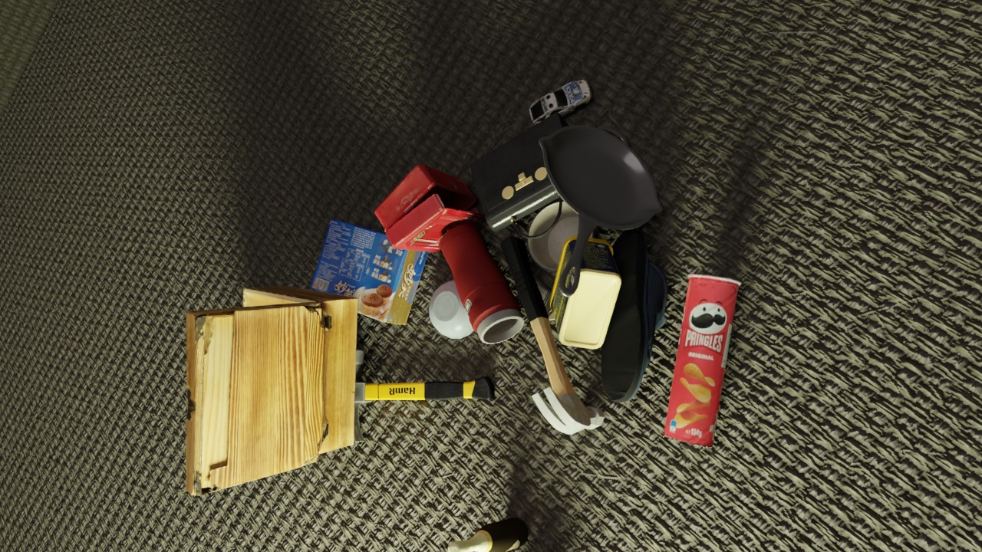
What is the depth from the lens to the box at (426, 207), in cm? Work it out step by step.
Opposite edges: (393, 246), (460, 179)
Real size parallel to the image plane ≈ 16.3 cm
Size in pixels = √((460 − 393)² + (246 − 179)²) = 95 px
Focal length ≈ 700 px
Distance = focal length × real size / size in pixels = 700 × 16.3 / 95 = 120.1 cm
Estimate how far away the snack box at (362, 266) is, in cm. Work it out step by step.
Opposite edges: (319, 257), (417, 288)
Real size parallel to the image plane ≈ 19.4 cm
Size in pixels = √((417 − 319)² + (288 − 257)²) = 103 px
Distance = focal length × real size / size in pixels = 700 × 19.4 / 103 = 131.8 cm
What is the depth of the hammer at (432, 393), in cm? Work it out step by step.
Opposite edges: (355, 390), (494, 395)
Real size parallel to the image plane ≈ 24.8 cm
Size in pixels = √((494 − 355)² + (395 − 390)²) = 139 px
Distance = focal length × real size / size in pixels = 700 × 24.8 / 139 = 124.9 cm
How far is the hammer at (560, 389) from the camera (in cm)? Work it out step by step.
Opposite edges: (502, 241), (589, 429)
Real size parallel to the image plane ≈ 32.2 cm
Size in pixels = √((589 − 502)² + (429 − 241)²) = 207 px
Distance = focal length × real size / size in pixels = 700 × 32.2 / 207 = 108.9 cm
